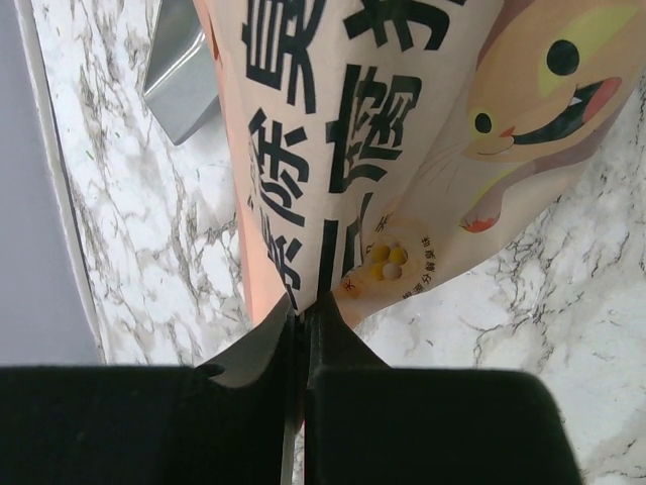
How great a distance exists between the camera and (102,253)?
0.492 m

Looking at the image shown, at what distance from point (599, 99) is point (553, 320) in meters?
0.157

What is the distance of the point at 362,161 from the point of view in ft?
0.285

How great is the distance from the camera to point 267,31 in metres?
0.071

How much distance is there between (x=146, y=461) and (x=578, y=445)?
30.4 cm

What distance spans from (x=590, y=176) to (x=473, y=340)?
0.405 ft

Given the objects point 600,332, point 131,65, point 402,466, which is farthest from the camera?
point 131,65

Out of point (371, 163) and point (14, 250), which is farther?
point (14, 250)

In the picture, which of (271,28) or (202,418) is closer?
(202,418)

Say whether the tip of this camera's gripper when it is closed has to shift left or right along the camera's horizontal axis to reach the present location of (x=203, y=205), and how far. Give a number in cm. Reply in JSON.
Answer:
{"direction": "left", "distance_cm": 10.6}

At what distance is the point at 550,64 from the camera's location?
107 mm

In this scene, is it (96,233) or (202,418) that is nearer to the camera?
(202,418)

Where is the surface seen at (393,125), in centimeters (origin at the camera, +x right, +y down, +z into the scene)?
(1.5, -2.7, 8.8)

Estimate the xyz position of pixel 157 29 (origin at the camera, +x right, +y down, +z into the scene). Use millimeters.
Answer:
(-120, -155, 278)

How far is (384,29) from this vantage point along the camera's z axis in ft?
0.229

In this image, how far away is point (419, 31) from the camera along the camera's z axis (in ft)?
0.252

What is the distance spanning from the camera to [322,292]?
0.347 feet

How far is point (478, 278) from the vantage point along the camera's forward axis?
0.819ft

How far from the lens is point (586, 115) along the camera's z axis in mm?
120

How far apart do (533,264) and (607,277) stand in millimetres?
36

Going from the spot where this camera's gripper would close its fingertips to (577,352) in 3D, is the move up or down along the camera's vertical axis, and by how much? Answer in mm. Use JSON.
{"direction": "down", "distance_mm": 43}

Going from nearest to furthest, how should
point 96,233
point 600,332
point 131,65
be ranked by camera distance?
point 600,332 → point 131,65 → point 96,233

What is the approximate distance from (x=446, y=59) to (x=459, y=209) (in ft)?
0.217

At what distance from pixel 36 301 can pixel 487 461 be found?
0.651m

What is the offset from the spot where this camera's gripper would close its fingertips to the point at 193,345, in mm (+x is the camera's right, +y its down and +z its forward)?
(-145, 92, 301)

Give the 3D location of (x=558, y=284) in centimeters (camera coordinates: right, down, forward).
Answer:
(13.4, 2.1, 22.6)

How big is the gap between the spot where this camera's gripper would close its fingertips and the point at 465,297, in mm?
148
